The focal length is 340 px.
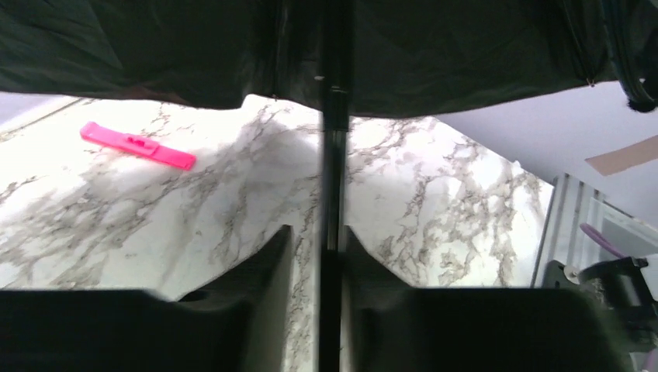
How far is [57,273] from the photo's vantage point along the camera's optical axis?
36.8 centimetres

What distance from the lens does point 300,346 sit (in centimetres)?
37.9

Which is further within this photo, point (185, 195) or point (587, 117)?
point (587, 117)

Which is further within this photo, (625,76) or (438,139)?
(438,139)

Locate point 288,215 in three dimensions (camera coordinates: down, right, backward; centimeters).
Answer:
(3.6, -6.2, -47.0)

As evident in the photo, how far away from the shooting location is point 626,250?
22.31 inches

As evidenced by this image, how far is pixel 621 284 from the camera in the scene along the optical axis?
1.153 ft

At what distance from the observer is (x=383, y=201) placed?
52.0cm

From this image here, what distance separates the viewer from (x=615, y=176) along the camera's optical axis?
0.590 meters

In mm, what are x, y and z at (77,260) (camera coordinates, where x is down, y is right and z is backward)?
(81, -292, -380)

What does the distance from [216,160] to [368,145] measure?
0.249m

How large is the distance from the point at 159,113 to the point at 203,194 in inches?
6.71

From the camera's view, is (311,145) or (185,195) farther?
(311,145)

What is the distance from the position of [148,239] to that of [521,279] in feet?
1.688

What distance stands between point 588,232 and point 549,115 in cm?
21.1

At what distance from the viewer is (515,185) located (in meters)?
0.602

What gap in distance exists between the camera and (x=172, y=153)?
18.95 inches

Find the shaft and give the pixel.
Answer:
(334, 194)
